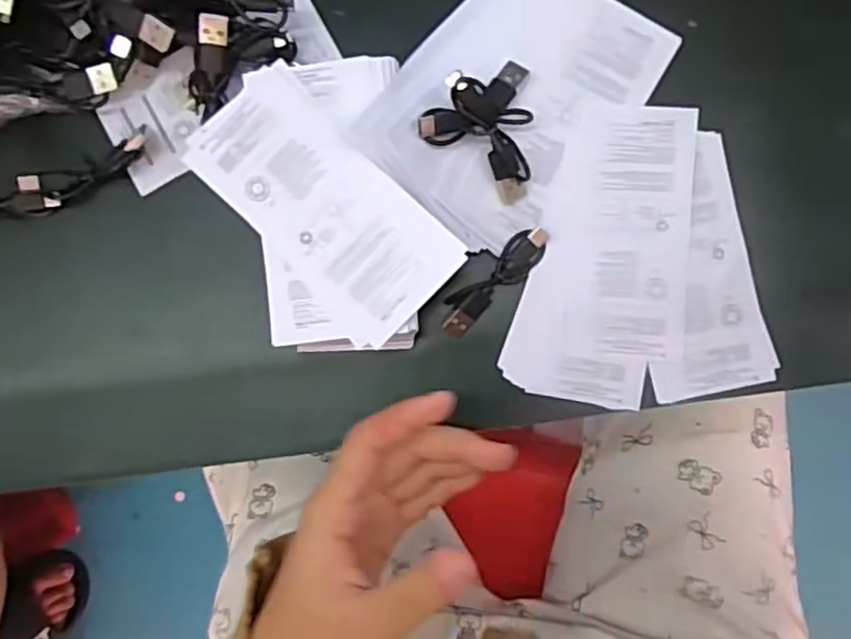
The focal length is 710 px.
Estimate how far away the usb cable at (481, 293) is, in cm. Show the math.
Endpoints: (442, 328), (546, 232)
Physical size ~ 6.7 cm
Apparent size = sqrt((546 - 442)**2 + (328 - 232)**2) = 142 px
Distance = focal length * physical size / apparent size = 710 * 6.7 / 142 = 33.5 cm
